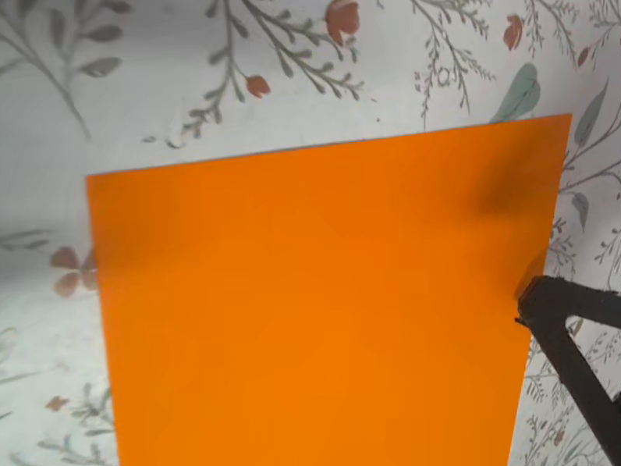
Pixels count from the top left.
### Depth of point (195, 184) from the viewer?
135 mm.

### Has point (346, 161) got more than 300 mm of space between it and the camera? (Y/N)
N.

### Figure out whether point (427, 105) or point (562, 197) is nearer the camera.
Point (427, 105).

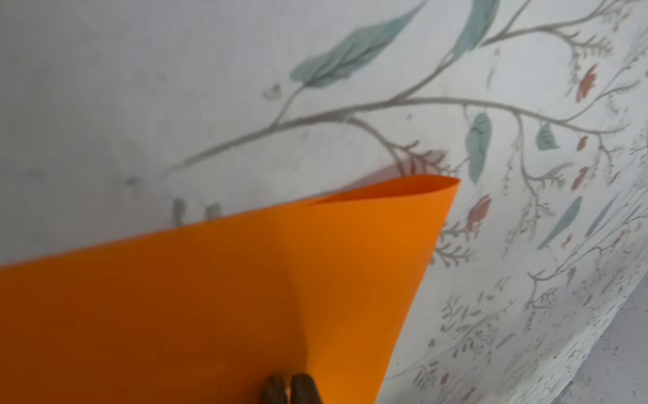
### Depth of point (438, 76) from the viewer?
79 mm.

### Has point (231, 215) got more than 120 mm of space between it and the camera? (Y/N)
N.

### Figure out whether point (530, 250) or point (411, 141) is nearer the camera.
Point (411, 141).

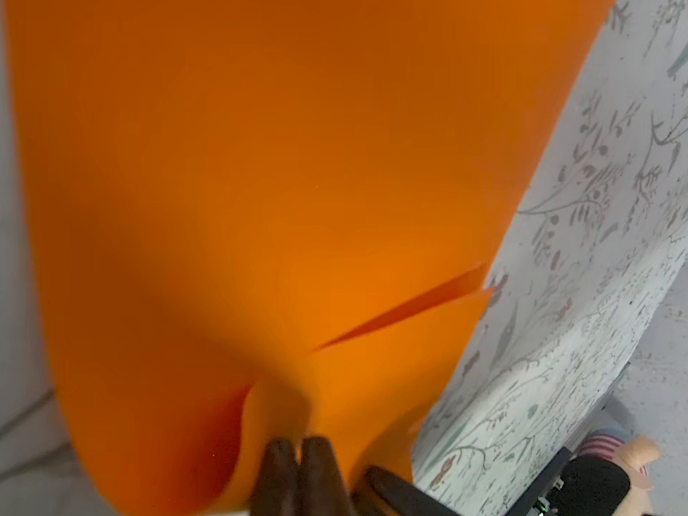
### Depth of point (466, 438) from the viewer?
216 mm.

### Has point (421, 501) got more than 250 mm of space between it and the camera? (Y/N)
N.

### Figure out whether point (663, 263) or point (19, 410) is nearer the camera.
Point (19, 410).

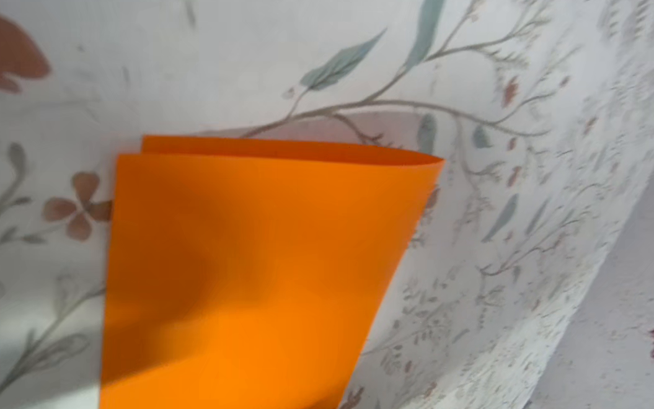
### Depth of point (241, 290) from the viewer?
103 mm.

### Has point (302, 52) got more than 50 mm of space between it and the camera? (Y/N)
Y.

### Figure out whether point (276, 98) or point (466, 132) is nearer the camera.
Point (276, 98).

